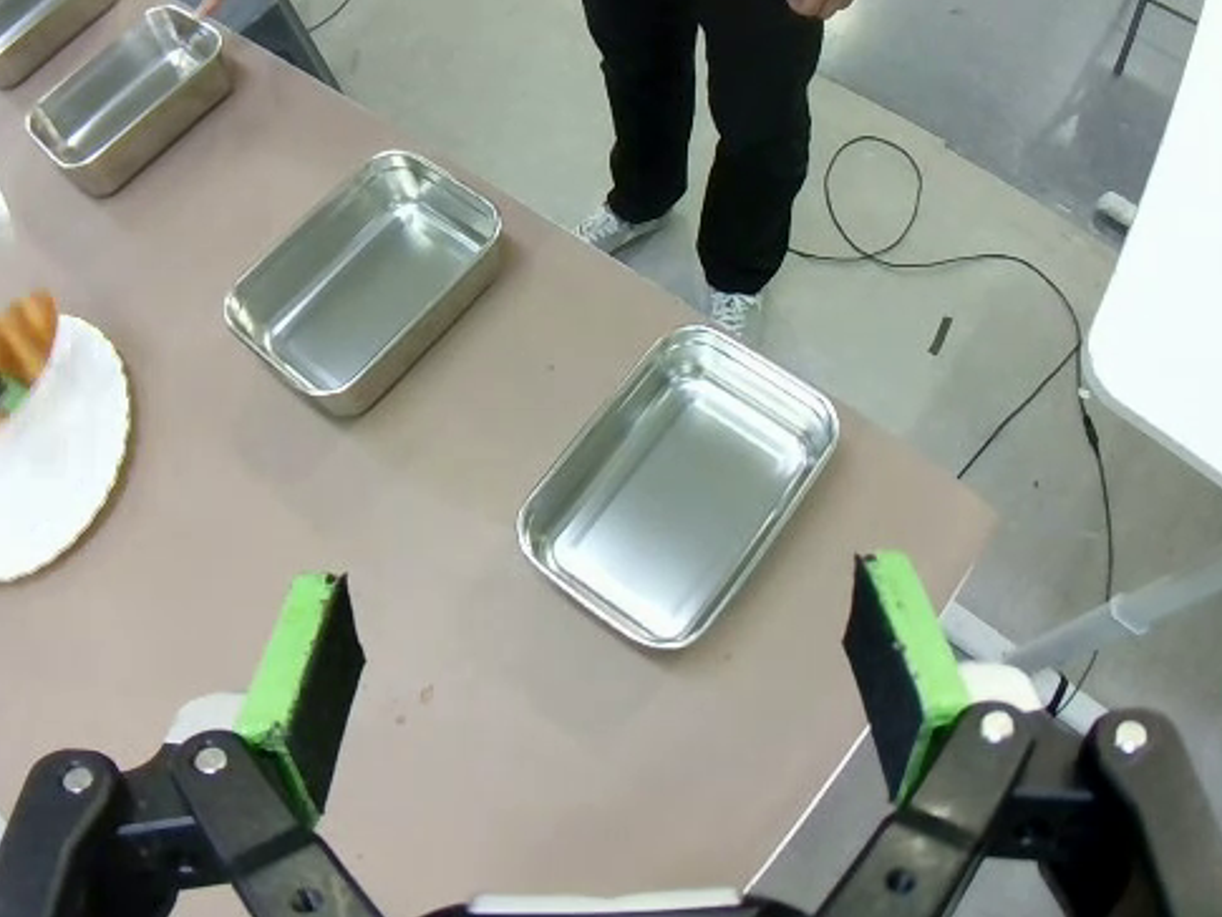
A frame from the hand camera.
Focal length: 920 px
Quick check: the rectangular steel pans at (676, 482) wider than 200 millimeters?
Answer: no
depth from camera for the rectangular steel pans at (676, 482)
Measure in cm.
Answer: 57.4 centimeters
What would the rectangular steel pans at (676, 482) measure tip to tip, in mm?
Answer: 190 millimeters
